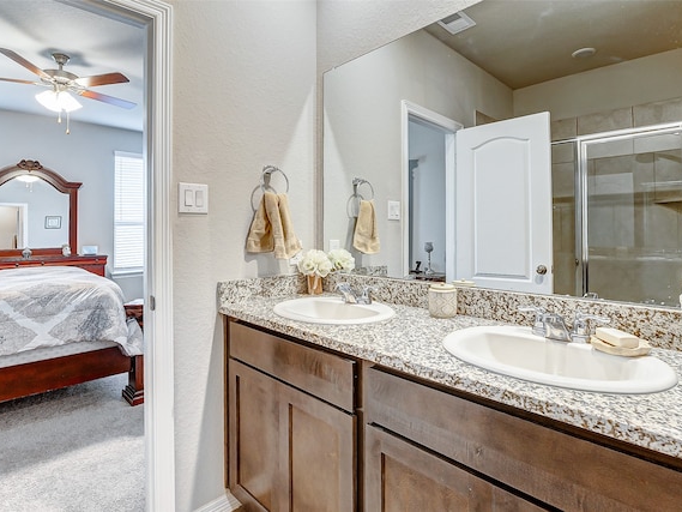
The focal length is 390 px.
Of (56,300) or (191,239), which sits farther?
(56,300)

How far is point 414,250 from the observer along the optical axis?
5.43ft

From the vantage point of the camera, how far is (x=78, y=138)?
15.4ft

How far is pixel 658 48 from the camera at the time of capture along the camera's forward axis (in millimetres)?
1065

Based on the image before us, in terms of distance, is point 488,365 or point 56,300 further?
point 56,300

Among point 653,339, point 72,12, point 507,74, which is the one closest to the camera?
point 653,339

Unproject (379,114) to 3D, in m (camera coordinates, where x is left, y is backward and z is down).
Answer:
(-0.18, -1.79, -0.65)

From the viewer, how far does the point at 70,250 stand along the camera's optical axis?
457cm

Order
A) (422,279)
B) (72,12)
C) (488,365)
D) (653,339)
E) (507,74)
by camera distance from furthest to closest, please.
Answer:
1. (72,12)
2. (422,279)
3. (507,74)
4. (653,339)
5. (488,365)

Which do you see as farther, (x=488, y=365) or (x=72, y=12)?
(x=72, y=12)

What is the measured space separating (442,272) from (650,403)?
90 cm

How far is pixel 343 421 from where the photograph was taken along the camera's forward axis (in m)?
1.06

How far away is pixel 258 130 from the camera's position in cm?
171

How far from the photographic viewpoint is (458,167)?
1.49 meters

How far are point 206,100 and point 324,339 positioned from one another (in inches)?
42.5

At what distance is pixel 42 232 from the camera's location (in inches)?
174

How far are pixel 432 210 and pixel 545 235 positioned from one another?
45 centimetres

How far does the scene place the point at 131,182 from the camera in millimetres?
5088

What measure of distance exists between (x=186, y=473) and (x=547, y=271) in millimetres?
1500

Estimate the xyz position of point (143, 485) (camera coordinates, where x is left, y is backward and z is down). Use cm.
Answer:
(92, -179, 106)

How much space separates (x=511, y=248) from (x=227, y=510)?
1.50m

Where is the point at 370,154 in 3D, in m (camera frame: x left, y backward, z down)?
(-0.14, -1.82, -0.48)

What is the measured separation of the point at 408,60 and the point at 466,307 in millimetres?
1035
